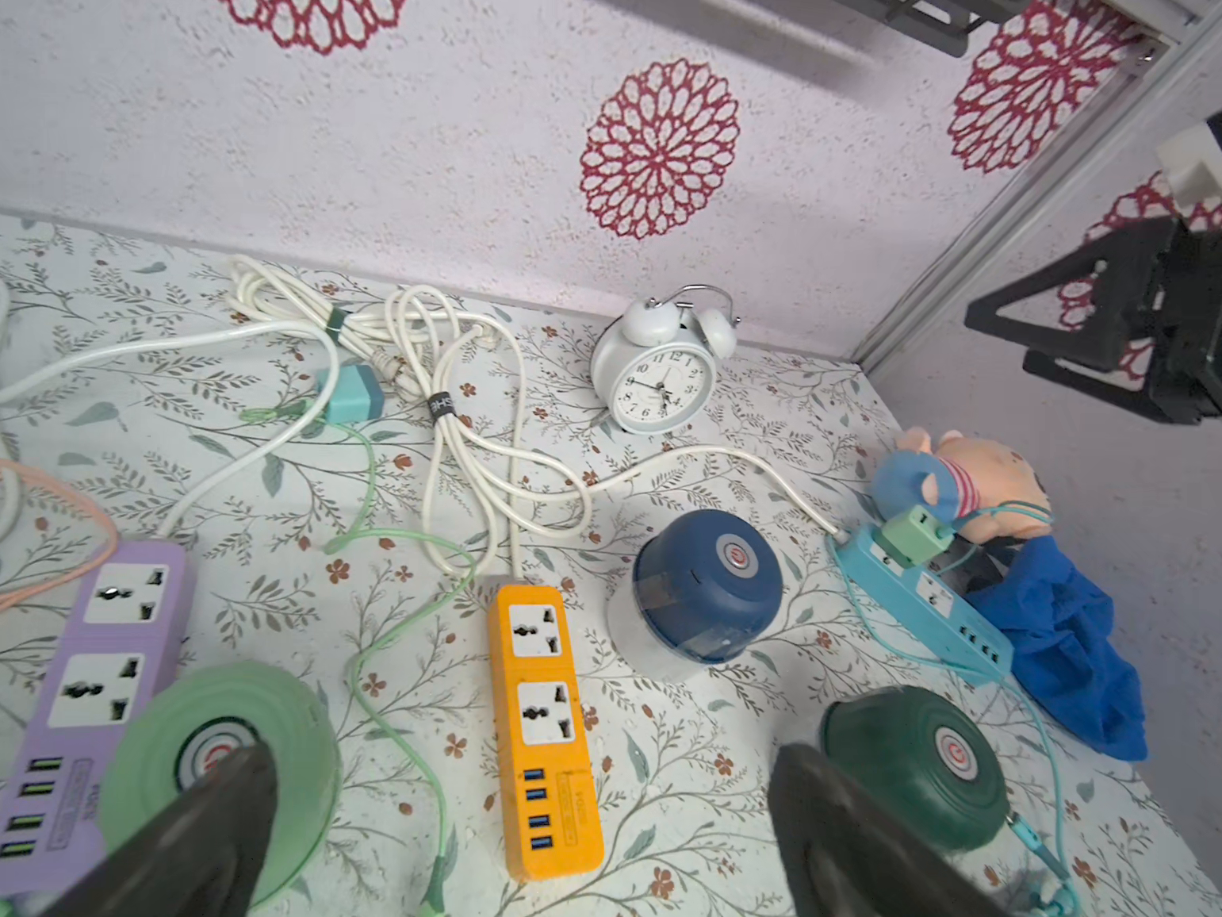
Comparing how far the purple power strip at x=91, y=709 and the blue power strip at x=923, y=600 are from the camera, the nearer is the purple power strip.
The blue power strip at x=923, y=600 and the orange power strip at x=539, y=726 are 39cm apart.
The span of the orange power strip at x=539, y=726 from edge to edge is 5cm.
